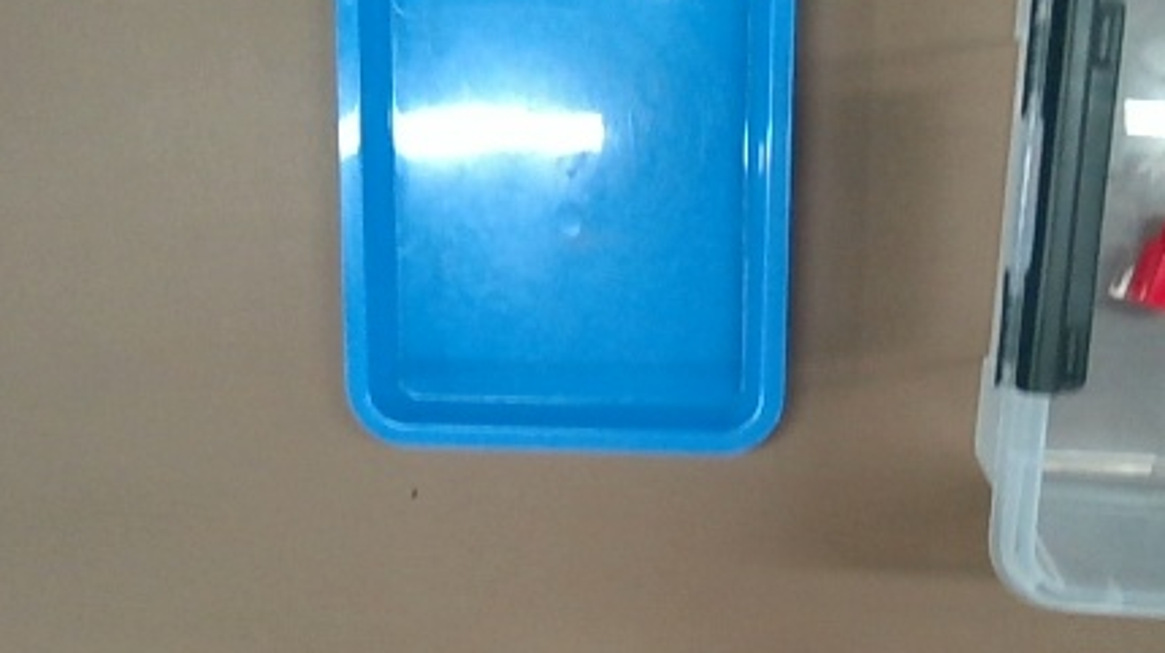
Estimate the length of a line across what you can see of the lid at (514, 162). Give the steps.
Actual size ~ 26.2 cm
Endpoints: (342, 162), (789, 162)
Size in pixels = 789 - 342 = 447 px
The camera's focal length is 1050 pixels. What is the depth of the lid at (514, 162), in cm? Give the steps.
Distance = focal length * actual size / size in pixels = 1050 * 26.2 / 447 = 61.5 cm
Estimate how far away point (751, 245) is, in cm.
62.9
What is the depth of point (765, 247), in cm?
61.4
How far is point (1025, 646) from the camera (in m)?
0.672
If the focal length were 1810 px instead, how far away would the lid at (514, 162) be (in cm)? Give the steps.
Distance = focal length * actual size / size in pixels = 1810 * 26.2 / 447 = 106.1 cm
